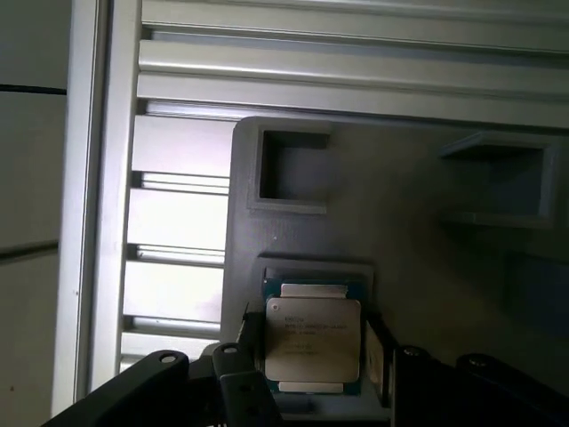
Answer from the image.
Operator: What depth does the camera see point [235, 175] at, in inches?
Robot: 7.2
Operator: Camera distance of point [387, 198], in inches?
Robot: 7.1
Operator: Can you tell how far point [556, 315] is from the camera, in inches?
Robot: 5.6
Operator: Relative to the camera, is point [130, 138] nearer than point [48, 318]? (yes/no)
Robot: yes
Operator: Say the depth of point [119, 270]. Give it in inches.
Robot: 7.6
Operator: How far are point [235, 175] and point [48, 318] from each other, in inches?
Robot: 45.4
